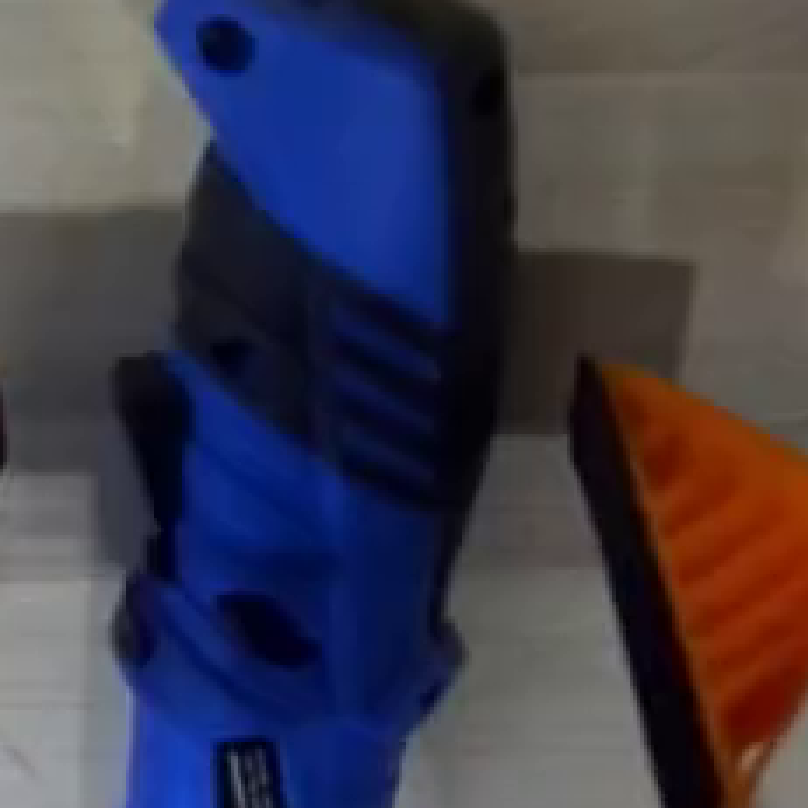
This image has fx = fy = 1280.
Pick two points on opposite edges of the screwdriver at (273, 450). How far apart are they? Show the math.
True size ≈ 5.6 cm
Edge pixels: (124, 433), (482, 474)
Size in the image = √((482 − 124)² + (474 − 433)²) = 360 px
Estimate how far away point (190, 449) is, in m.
0.189
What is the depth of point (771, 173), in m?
0.197
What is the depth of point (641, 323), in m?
0.209
